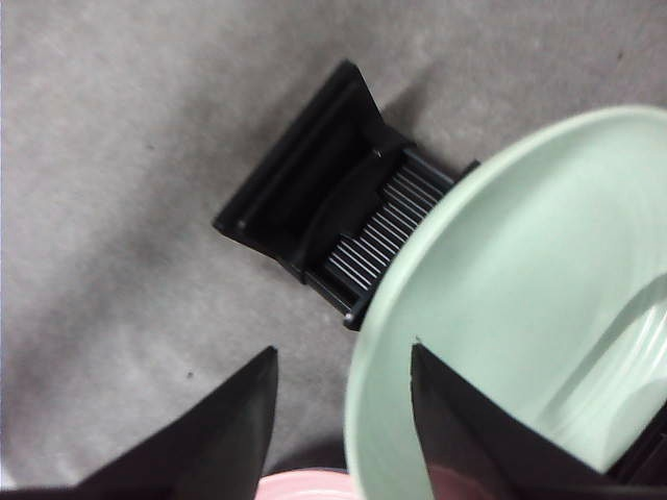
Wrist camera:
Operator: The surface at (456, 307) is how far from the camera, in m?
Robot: 0.193 m
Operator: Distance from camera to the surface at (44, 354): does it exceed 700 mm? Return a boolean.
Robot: false
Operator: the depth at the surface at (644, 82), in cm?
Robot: 29.1 cm
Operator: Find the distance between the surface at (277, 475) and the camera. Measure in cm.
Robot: 27.0 cm
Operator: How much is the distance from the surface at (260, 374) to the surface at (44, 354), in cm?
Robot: 33.8 cm
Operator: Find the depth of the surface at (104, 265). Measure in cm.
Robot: 36.5 cm
